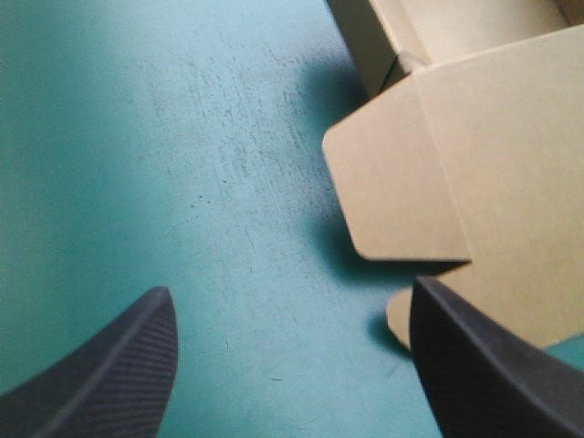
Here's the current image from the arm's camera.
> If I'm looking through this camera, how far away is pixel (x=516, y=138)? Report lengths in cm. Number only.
30.1
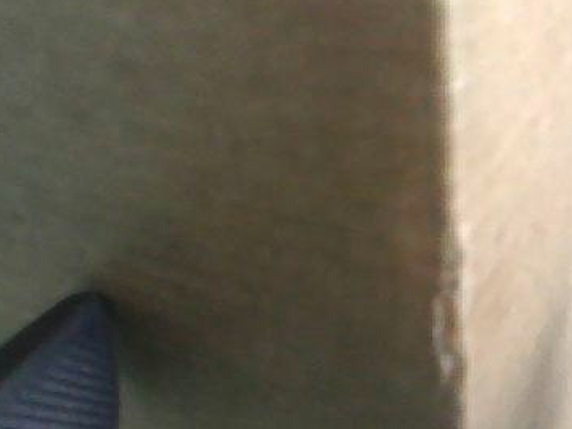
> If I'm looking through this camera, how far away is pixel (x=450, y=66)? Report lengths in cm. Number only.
7.0
